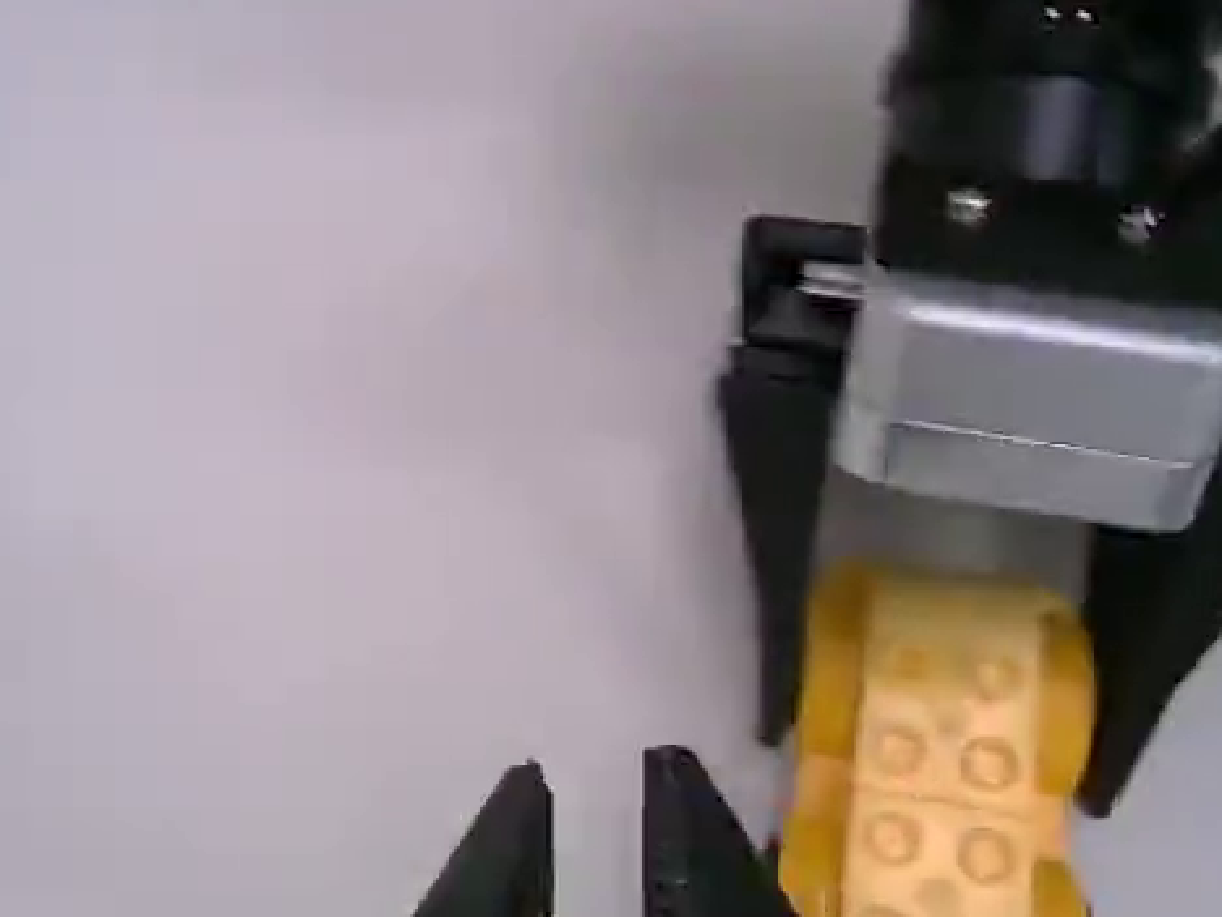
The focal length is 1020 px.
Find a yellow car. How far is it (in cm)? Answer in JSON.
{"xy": [943, 824], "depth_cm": 18.0}
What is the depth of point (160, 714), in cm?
24.8
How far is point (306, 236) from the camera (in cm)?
29.3
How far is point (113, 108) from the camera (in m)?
0.322
